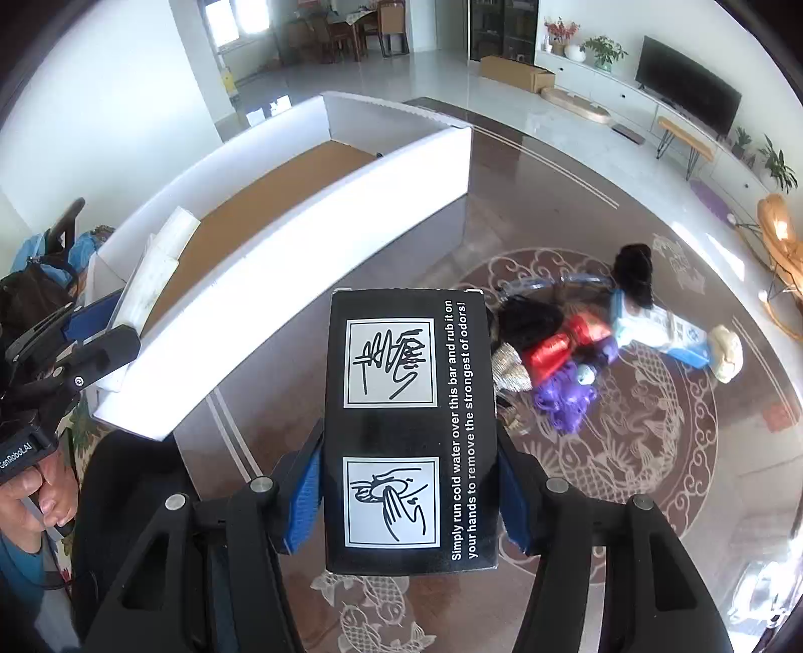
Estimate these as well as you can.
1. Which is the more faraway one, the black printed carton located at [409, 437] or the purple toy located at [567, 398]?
That would be the purple toy.
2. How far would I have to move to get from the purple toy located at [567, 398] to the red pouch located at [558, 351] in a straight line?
That's roughly 1.6 inches.
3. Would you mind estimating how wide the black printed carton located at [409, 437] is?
I'd say 2.3 inches.
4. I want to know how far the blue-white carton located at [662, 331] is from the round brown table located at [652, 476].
It comes to 5.8 inches.
